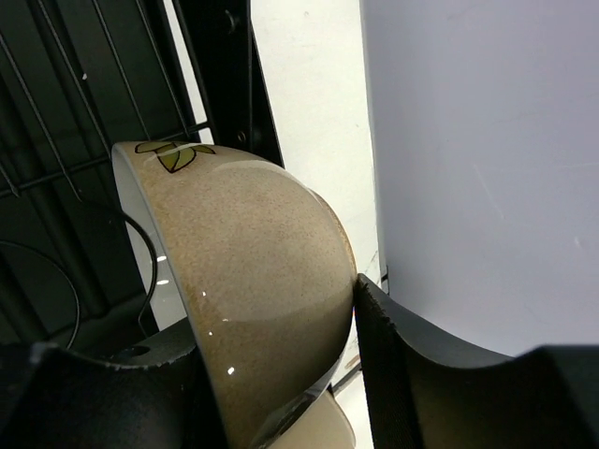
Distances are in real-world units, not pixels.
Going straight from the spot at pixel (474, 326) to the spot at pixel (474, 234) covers 122 mm.
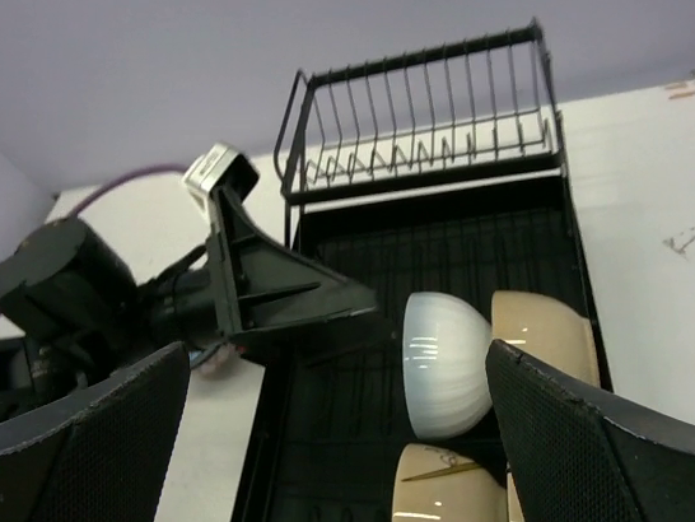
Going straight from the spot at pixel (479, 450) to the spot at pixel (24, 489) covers 374 mm.
